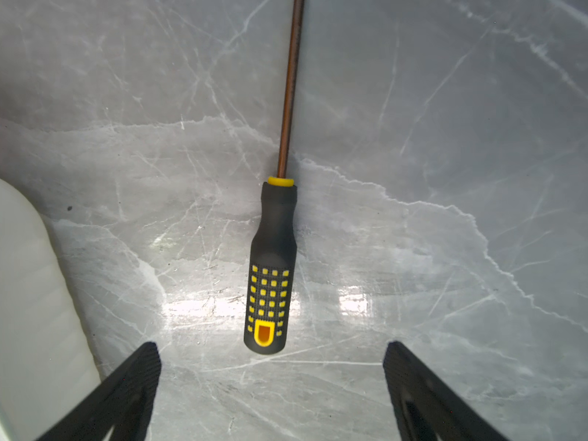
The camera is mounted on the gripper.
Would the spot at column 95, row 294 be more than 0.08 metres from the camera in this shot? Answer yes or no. Yes
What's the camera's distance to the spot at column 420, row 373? 0.080 metres
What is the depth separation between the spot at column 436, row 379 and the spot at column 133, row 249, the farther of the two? 0.075 metres
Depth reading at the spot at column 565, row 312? 0.159 metres
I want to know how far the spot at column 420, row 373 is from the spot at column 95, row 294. 0.196 metres
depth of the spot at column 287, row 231 0.131 metres
